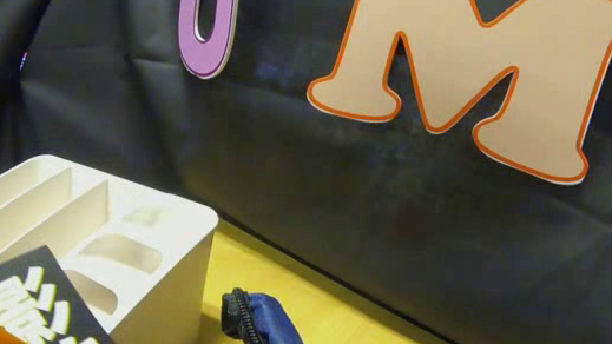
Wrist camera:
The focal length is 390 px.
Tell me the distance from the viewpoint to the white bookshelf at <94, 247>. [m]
approximately 0.343 m

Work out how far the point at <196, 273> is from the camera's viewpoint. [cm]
approximately 39.8 cm

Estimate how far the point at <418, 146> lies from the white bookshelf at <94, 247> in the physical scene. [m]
approximately 0.402 m

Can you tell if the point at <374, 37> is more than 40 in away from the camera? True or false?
false

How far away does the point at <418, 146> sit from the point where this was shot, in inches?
approximately 18.5 in

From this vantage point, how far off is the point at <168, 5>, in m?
approximately 0.625 m

